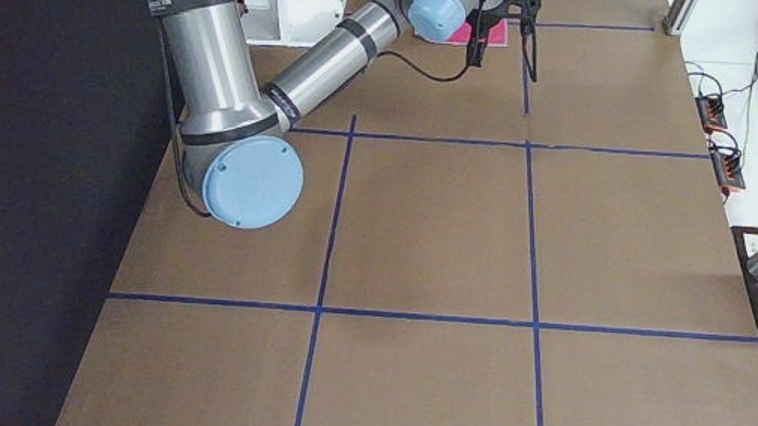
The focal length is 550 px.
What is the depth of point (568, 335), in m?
1.00
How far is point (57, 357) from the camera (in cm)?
105.0
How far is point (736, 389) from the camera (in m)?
0.94
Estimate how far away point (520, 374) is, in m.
0.96
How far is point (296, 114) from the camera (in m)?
0.83
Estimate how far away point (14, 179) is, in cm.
88.1
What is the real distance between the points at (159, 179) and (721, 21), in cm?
156.4
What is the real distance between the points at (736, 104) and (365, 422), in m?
1.20
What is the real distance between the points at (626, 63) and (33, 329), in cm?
137.5
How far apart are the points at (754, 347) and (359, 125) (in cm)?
88.4
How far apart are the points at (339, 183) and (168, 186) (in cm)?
35.2
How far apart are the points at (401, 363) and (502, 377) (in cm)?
17.5
